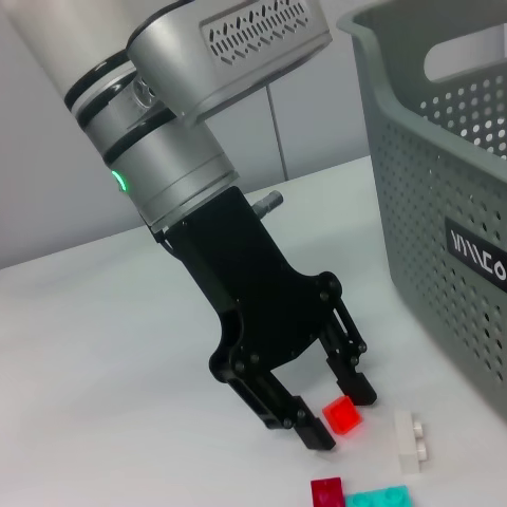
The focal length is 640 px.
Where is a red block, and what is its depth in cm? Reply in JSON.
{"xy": [340, 415], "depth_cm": 36.8}
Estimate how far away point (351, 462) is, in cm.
35.2
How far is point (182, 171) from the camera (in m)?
0.31
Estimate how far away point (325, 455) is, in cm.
36.0
